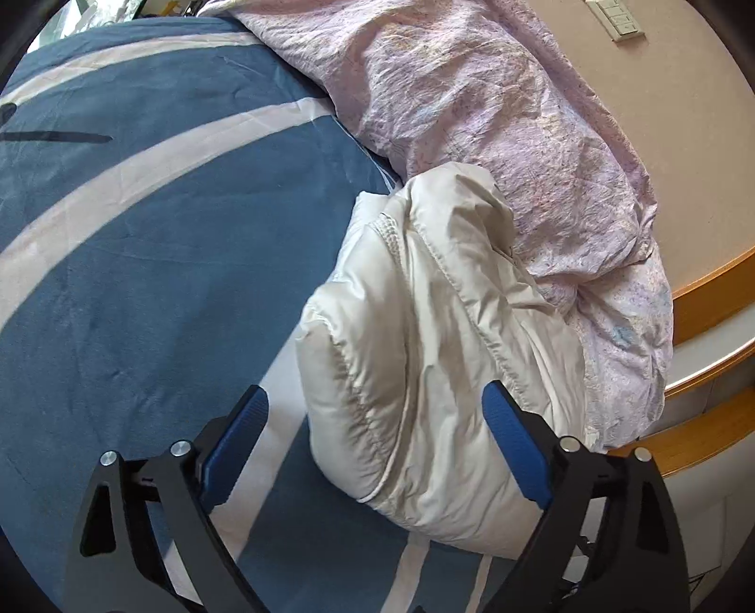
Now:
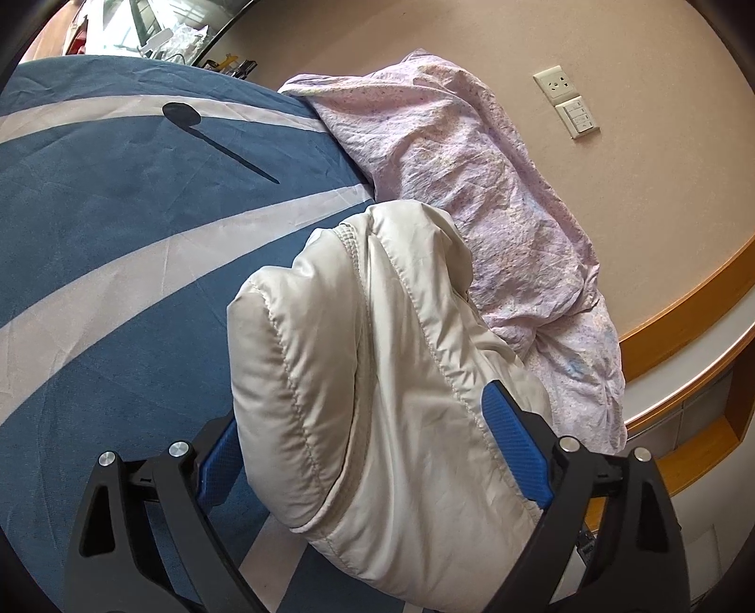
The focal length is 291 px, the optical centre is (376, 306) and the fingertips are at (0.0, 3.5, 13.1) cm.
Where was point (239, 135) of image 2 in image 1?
[67, 98]
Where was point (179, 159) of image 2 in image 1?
out of view
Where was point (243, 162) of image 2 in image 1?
[53, 136]
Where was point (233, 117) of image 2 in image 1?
[71, 76]
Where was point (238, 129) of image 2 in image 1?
[70, 90]
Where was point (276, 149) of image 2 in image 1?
[133, 87]
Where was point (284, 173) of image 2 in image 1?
[133, 118]
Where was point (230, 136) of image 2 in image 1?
[50, 108]
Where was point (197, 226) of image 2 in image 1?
out of view
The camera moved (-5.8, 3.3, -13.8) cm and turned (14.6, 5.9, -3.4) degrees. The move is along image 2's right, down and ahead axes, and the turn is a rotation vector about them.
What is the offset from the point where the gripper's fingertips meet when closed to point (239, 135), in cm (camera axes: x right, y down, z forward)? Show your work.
In image 1: (67, 98)
Lens distortion: too large to triangulate
Depth ≈ 20.3 cm
Right of the camera ≈ -12.0 cm
Down from the camera ≈ -15.0 cm
Offset = (right, down, depth) − fingertips = (-12.0, -15.0, 20.3) − (0.0, 3.5, 13.1) = (-12.0, -18.5, 7.2) cm
Between the fingers? no
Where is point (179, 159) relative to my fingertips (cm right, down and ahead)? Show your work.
In image 1: out of view, so can't triangulate
Depth ≈ 13.9 cm
Right of the camera ≈ -12.8 cm
Down from the camera ≈ -9.6 cm
Offset = (right, down, depth) − fingertips = (-12.8, -9.6, 13.9) − (0.0, 3.5, 13.1) = (-12.8, -13.1, 0.8) cm
Between the fingers? no
